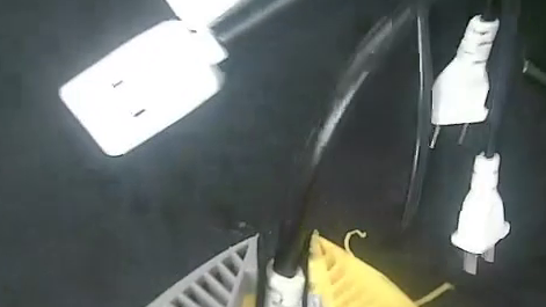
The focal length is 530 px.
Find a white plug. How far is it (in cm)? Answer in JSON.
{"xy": [460, 85], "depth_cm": 18.5}
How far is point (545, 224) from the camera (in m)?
0.22
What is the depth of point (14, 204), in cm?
23.3
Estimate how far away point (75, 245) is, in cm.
24.0
